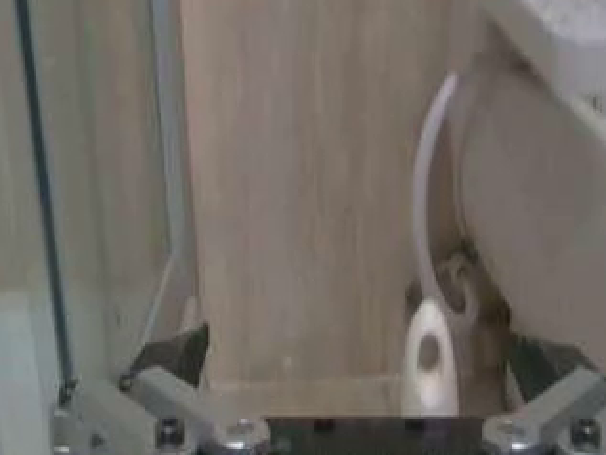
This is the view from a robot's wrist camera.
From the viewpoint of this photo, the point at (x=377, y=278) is 85.5 centimeters away.
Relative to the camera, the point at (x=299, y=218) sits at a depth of 82.7 centimeters.
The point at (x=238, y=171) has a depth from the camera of 81.4 centimeters.
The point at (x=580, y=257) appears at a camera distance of 47.2 centimeters.
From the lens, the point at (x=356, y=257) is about 84.7 centimeters away.
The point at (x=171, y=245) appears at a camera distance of 84.2 centimeters.
